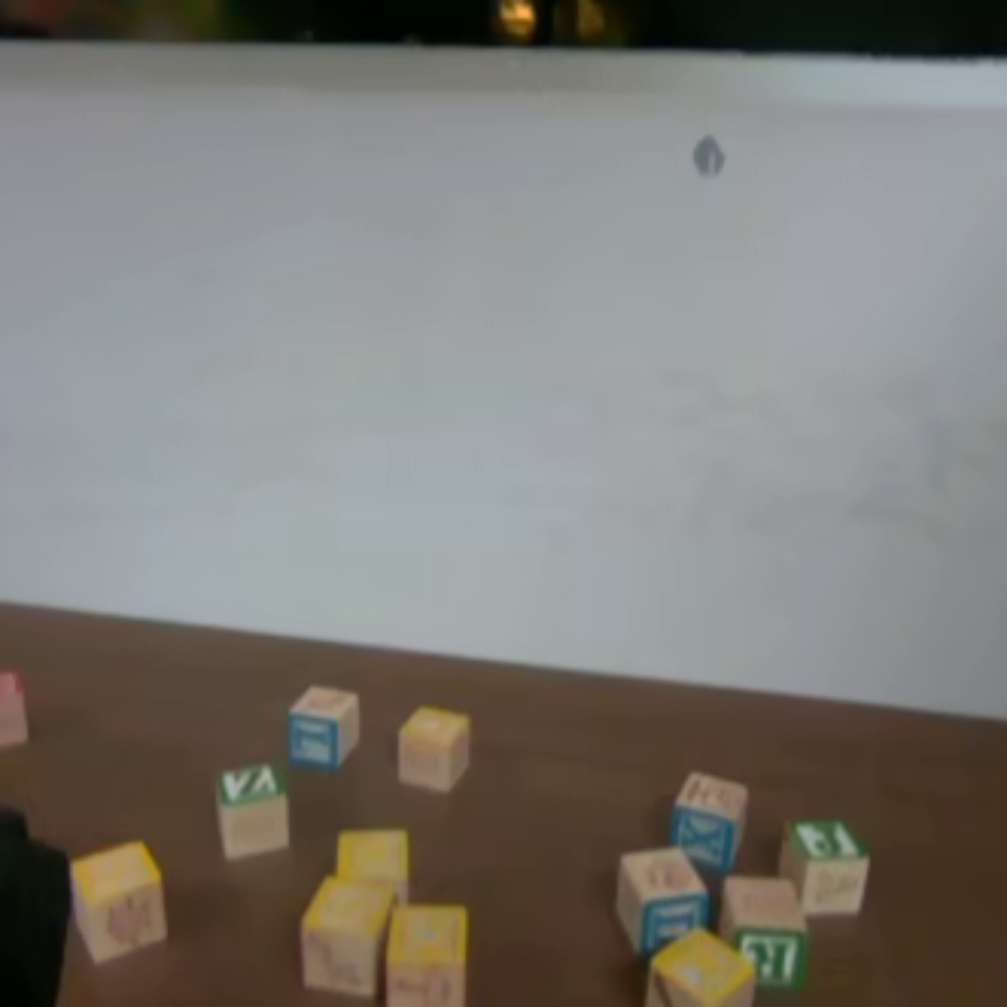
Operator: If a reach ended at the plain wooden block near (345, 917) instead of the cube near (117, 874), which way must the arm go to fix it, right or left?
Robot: Left
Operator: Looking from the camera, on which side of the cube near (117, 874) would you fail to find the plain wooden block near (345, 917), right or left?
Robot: Left
